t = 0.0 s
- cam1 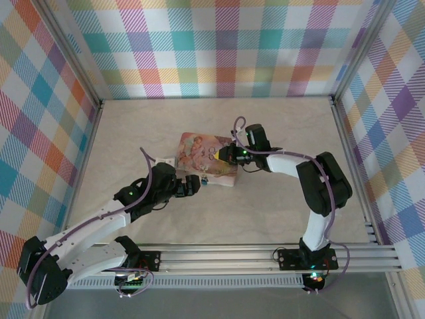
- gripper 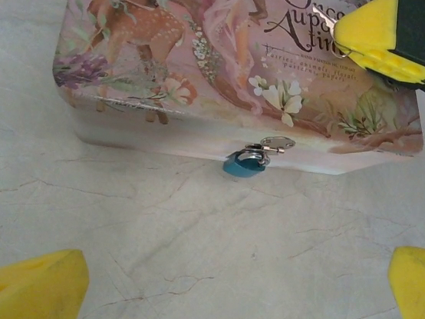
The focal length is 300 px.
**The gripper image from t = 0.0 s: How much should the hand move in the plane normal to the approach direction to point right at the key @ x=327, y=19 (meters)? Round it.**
right 0.07 / up 0.06

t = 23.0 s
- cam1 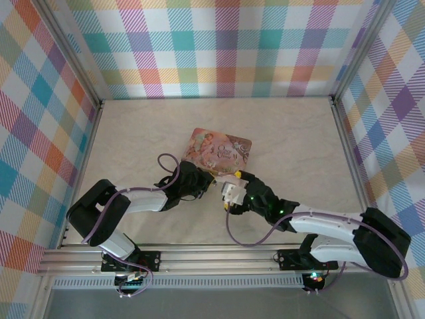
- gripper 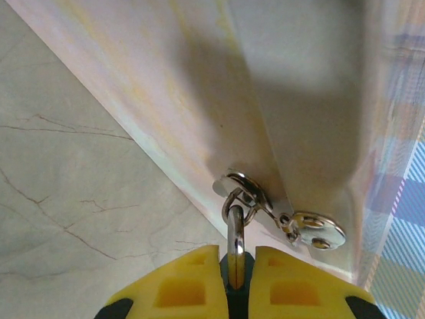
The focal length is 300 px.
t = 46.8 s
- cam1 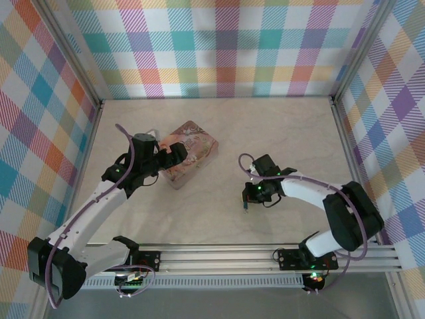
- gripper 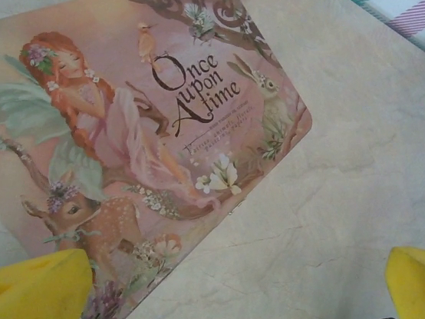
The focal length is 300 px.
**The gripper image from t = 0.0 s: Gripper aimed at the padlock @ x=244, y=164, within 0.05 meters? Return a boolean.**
true

